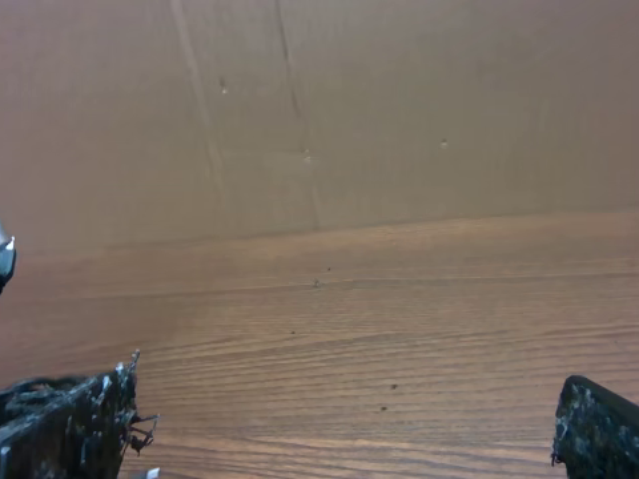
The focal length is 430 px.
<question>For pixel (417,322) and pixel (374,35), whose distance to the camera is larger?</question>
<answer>pixel (374,35)</answer>
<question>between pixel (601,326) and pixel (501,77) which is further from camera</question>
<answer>pixel (501,77)</answer>
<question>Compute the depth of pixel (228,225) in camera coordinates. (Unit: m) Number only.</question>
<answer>0.704</answer>
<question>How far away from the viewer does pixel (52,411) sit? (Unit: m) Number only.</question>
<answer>0.074</answer>
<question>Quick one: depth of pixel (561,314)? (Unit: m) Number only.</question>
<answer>0.384</answer>
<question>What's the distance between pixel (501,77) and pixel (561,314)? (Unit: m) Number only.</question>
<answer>0.309</answer>
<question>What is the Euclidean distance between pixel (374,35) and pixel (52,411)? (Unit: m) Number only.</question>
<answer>0.561</answer>
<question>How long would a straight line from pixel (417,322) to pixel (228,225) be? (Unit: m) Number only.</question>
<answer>0.389</answer>
